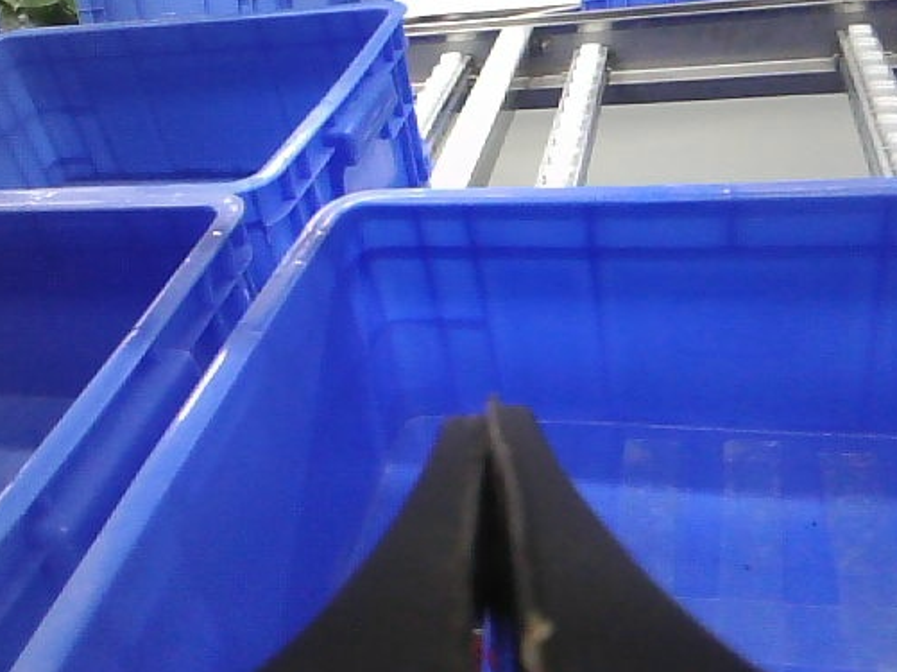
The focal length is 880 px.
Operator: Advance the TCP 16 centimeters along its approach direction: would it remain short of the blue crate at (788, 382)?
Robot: Yes.
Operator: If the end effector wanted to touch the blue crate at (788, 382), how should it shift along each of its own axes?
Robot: 16.7 centimeters to the right / 17.1 centimeters down / 32.6 centimeters forward.
